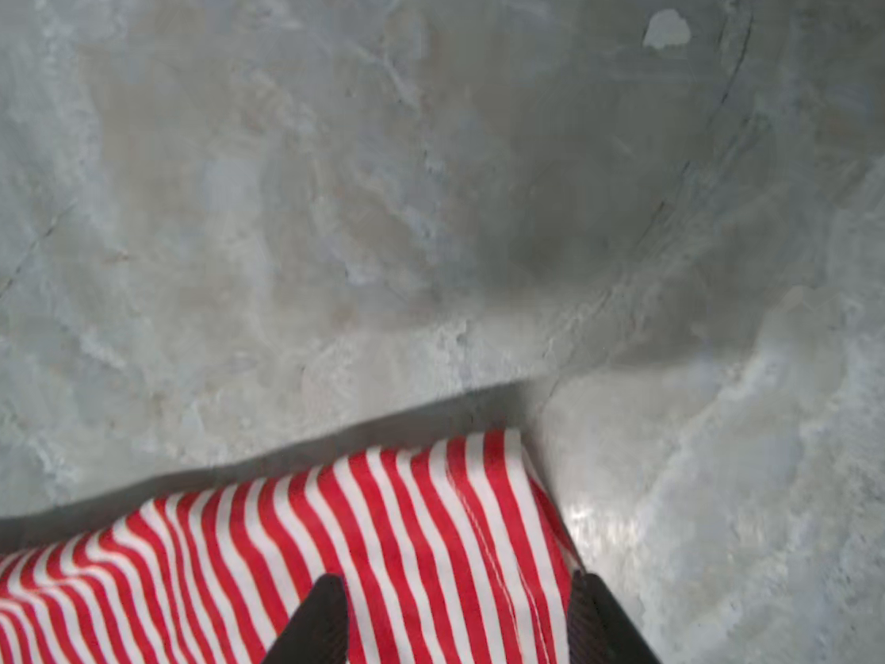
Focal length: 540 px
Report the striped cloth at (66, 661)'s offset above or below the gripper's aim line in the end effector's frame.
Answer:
9.0 centimetres down.
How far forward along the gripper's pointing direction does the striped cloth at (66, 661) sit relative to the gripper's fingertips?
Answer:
4.6 centimetres.
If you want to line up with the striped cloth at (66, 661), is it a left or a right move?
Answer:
Left.
